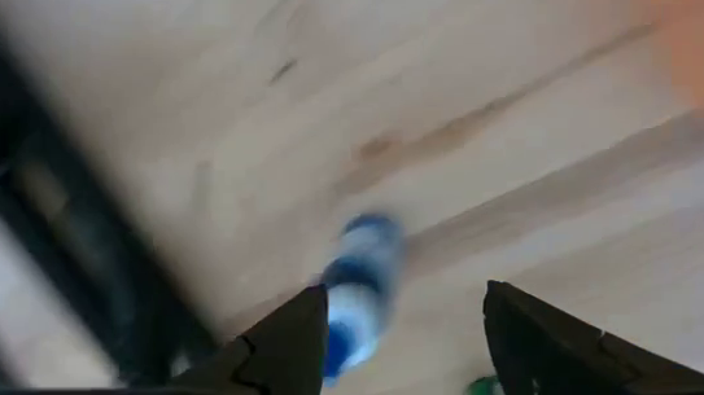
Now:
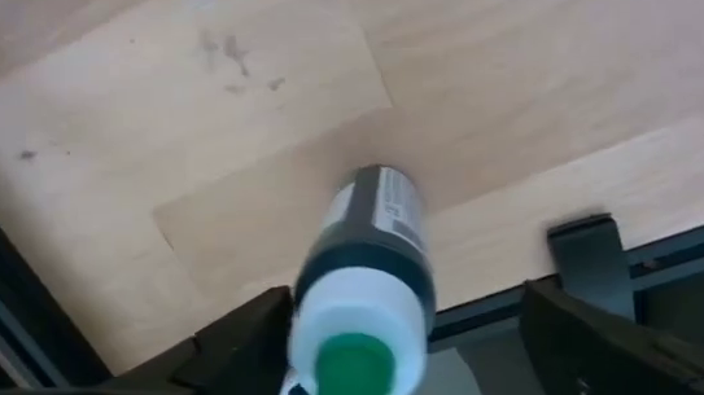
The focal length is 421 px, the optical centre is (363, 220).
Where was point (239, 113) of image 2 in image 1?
[426, 347]
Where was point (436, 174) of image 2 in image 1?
hidden
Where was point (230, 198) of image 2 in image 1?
[416, 391]
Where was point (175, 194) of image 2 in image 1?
[380, 388]
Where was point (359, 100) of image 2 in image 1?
hidden
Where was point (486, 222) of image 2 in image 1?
out of view
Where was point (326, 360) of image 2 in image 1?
on the gripper
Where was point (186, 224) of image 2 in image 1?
out of view
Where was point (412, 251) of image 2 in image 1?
on the gripper
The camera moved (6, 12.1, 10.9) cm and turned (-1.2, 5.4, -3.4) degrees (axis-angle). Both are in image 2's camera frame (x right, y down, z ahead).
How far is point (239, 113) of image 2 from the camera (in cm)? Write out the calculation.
Match in image 1: (426, 347)
Lens distortion: small
With the camera's turn undone = (426, 347) rotated by (1.2, -5.4, 3.4) degrees = (378, 339)
Shift in y = 339 − 113 = 226 px
Pixels from centre = 339 − 220 = 119 px
Depth = (focal length × move down − pixels from centre × move ahead) ÷ shift = (421 × 12.1 − 119 × 10.9) ÷ 226 = (5094.1 − 1297.1) ÷ 226 = 3797 ÷ 226 = 16.8 cm
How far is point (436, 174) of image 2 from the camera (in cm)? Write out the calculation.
Match in image 1: hidden, so can't triangulate
Estimated depth ≈ 16.7 cm
